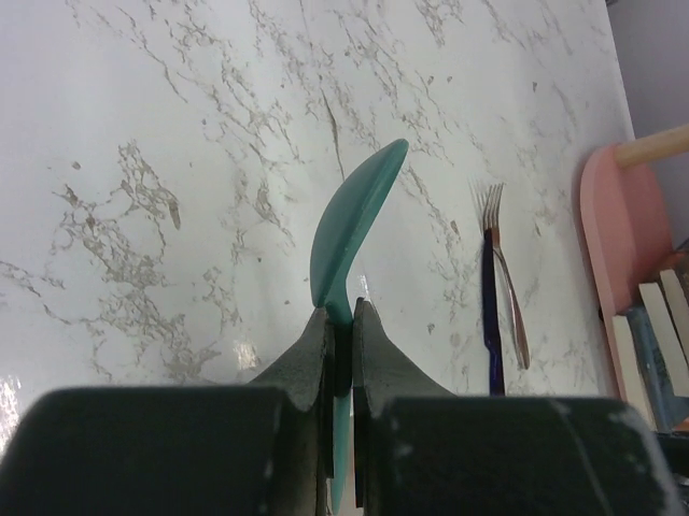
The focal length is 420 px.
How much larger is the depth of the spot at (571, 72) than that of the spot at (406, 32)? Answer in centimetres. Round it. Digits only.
14
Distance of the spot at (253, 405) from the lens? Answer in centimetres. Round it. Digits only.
3
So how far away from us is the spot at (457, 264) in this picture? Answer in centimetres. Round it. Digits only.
40
